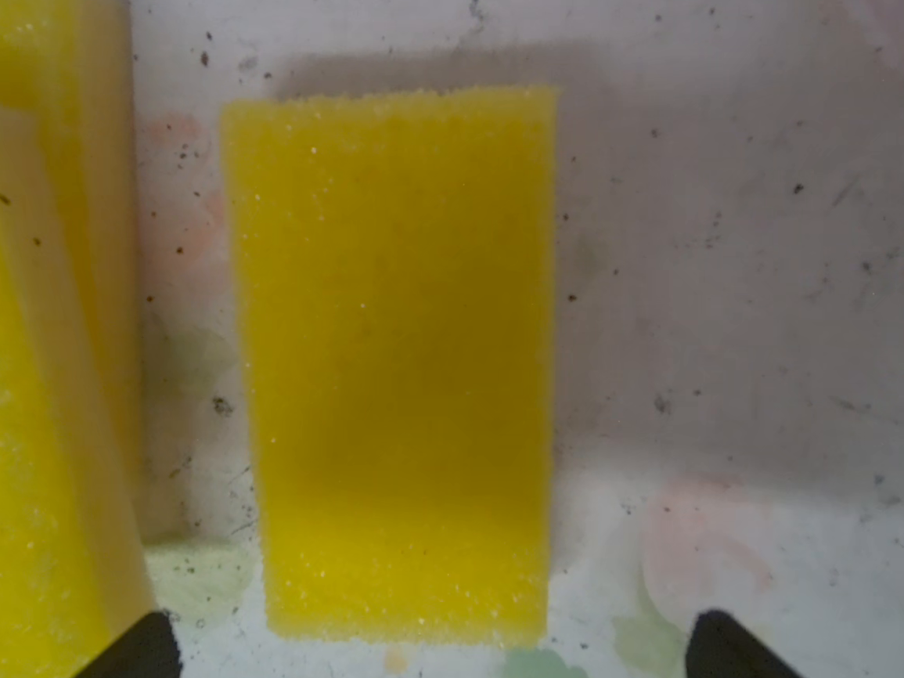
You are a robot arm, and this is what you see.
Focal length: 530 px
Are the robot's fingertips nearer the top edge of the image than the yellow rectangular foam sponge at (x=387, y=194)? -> no
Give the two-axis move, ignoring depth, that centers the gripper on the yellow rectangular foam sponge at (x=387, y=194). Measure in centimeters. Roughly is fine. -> left 1 cm and up 6 cm
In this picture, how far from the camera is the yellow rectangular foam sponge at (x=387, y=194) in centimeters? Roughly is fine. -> about 10 cm
